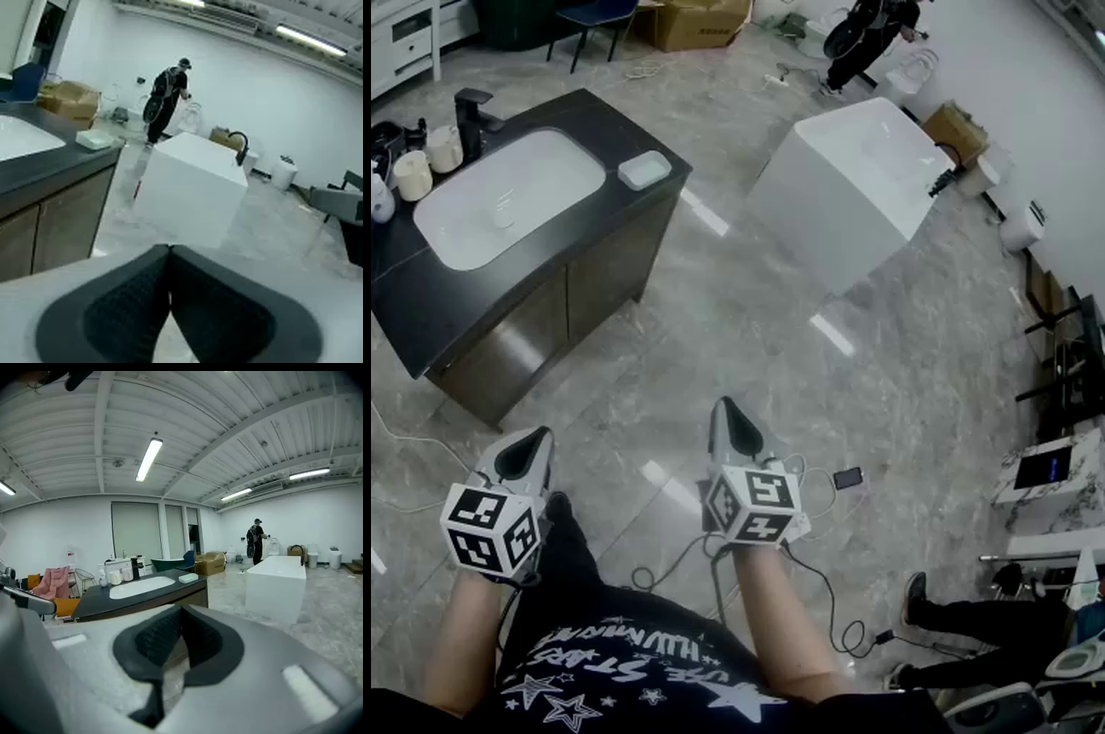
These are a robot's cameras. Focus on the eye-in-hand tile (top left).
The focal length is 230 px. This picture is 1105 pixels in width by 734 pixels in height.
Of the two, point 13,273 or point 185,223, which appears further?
point 185,223

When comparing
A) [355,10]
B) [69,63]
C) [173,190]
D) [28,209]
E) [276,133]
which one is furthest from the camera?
[276,133]

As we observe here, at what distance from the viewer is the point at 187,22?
3967 mm

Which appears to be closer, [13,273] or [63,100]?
[13,273]

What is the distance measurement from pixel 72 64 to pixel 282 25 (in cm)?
388.9

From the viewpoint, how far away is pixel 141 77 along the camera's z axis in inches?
180.96

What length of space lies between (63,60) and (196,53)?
2.672m

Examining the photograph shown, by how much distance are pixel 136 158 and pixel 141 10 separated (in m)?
3.417

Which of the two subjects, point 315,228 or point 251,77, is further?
point 251,77

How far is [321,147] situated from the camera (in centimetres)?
441.7

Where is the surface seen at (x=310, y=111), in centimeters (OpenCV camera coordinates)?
(262.2, -131.7, 425.9)

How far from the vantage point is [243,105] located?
4453 mm

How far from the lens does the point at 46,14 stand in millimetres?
2929

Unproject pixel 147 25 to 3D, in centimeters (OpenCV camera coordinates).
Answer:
(-71.8, -331.6, 426.1)

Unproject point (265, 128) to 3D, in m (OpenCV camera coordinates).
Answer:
(1.705, -1.024, 4.508)

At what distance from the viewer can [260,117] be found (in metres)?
4.463

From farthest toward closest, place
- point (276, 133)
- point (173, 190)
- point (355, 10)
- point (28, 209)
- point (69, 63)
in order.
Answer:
point (276, 133) → point (69, 63) → point (355, 10) → point (173, 190) → point (28, 209)

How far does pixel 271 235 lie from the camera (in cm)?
242.9

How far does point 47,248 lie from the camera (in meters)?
0.582

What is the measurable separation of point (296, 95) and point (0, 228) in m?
4.989

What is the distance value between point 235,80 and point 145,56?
1.987 metres

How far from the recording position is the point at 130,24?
14.121ft

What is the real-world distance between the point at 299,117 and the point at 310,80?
793 millimetres
